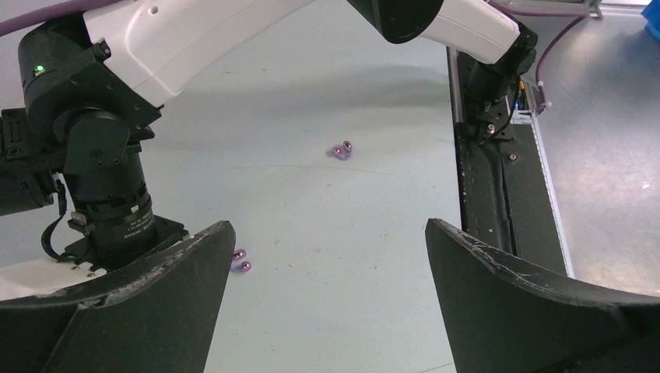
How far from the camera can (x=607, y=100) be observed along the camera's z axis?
0.557 m

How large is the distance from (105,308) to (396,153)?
47.1cm

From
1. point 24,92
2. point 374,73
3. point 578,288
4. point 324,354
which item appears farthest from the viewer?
point 374,73

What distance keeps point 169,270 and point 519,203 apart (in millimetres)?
477

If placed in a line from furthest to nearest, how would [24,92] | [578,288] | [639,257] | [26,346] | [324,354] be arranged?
[639,257]
[324,354]
[24,92]
[578,288]
[26,346]

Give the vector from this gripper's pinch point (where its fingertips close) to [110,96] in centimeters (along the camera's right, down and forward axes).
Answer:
(-14.5, -7.8, 6.9)

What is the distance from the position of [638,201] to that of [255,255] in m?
0.530

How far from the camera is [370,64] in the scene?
60.8 cm

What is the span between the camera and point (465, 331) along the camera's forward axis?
0.344ft

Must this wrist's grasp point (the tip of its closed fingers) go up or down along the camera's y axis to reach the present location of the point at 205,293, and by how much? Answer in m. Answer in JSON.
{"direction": "down", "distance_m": 0.019}

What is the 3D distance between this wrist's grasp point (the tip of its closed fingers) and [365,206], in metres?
0.319

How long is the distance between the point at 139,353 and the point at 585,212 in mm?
543

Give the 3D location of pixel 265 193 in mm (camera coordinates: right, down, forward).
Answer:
(-96, 9, 475)

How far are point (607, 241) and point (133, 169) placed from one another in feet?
1.815

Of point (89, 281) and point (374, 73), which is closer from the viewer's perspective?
point (89, 281)

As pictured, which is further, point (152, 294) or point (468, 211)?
point (468, 211)

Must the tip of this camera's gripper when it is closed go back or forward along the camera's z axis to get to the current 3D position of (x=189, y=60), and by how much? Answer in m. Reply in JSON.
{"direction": "forward", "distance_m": 0.077}

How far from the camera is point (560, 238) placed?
0.434 metres

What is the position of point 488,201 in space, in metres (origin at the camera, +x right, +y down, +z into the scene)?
(0.217, 0.021, 0.464)

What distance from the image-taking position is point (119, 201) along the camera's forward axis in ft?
0.894

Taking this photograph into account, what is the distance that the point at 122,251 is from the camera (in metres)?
0.290

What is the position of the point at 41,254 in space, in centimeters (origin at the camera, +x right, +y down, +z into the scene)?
(-37.8, 8.8, 43.0)

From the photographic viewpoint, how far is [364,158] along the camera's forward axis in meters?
0.504

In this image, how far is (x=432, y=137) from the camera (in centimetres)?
52.5

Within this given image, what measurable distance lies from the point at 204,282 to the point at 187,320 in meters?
0.015

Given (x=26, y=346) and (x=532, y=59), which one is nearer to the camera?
(x=26, y=346)

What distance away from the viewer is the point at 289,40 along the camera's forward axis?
0.644 metres
